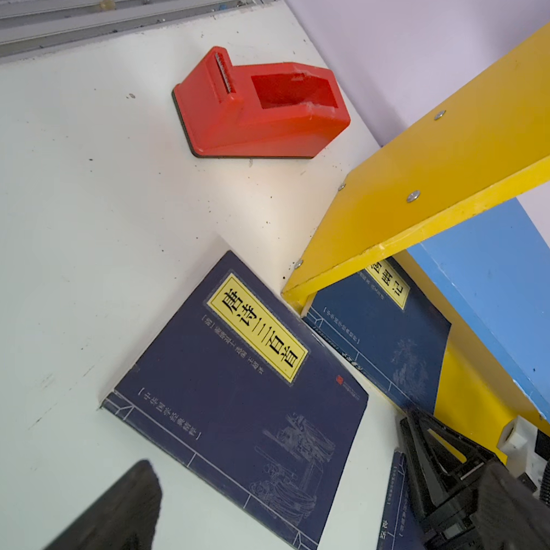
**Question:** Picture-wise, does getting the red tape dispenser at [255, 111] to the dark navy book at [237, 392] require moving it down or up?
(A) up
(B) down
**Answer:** B

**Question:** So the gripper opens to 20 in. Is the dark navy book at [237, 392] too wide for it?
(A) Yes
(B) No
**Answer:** B

